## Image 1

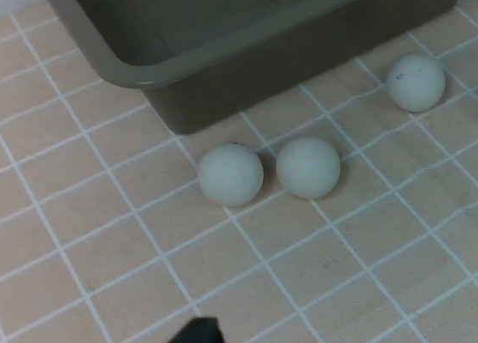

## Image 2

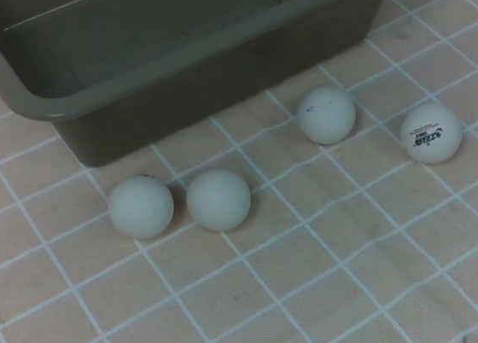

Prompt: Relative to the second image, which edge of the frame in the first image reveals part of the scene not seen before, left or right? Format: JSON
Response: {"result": "left"}

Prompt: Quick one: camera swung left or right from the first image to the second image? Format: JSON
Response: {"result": "right"}

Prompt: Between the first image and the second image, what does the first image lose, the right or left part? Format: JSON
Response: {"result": "right"}

